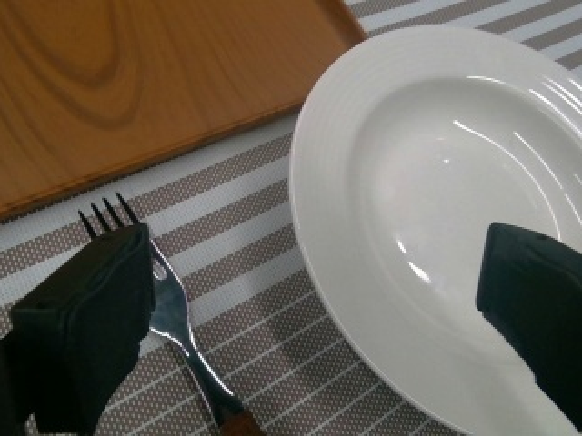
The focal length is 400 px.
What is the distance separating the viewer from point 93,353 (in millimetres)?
66

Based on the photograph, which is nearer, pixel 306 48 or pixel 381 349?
pixel 381 349

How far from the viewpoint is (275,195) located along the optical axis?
0.204m

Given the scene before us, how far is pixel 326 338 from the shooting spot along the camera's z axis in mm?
185

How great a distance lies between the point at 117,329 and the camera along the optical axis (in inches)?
2.92

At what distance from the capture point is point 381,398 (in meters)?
0.182

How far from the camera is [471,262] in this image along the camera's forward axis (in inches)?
8.24

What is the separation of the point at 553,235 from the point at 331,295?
5.69 inches

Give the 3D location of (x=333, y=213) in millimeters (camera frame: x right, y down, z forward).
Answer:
(19, -2, 176)

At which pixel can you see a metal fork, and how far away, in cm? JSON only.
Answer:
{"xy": [170, 311], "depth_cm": 17.0}

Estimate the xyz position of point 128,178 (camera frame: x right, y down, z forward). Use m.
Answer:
(-0.078, -0.019, 0.187)

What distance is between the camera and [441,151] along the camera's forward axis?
0.745 feet

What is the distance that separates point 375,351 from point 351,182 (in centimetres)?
7.8

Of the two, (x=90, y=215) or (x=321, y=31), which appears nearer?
(x=90, y=215)

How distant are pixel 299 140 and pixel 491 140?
5.07 inches

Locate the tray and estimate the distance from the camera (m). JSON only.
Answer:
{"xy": [77, 82], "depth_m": 0.196}

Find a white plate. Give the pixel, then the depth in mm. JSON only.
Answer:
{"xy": [477, 171], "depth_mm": 229}

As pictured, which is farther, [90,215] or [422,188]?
[422,188]

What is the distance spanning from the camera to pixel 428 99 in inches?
8.71
